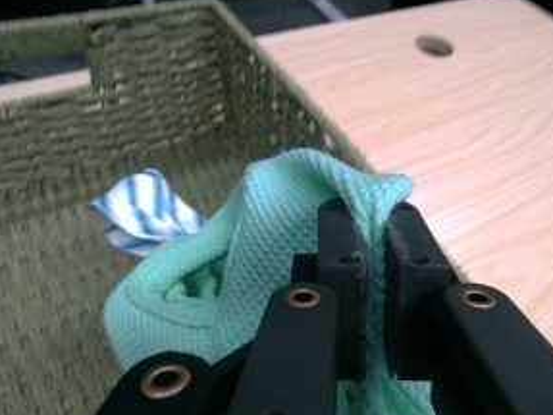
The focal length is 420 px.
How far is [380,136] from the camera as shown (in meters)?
0.386

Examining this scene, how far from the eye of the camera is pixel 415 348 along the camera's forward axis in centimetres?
7.9

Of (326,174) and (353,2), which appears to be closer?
(326,174)

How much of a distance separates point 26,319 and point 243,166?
173 millimetres

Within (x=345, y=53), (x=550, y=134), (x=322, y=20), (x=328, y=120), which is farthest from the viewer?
(x=322, y=20)

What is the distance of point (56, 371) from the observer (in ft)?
0.802

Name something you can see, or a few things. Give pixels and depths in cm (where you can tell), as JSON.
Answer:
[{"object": "blue-and-white striped cloth", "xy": [145, 209]}, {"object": "mint-green cloth", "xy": [247, 253], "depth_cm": 13.3}]

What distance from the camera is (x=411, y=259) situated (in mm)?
79

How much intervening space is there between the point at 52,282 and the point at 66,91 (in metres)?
0.122

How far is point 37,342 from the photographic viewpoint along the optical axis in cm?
25.4

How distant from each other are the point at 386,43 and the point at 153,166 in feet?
1.054

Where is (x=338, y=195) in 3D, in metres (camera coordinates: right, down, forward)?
(0.018, -0.003, 0.120)

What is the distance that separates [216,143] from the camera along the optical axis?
357 millimetres

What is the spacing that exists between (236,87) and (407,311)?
0.844 feet

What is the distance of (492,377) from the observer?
5.2 centimetres

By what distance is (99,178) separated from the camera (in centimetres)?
32.8

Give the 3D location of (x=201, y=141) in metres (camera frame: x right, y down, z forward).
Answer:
(-0.061, -0.055, 0.357)

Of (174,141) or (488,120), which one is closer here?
(174,141)
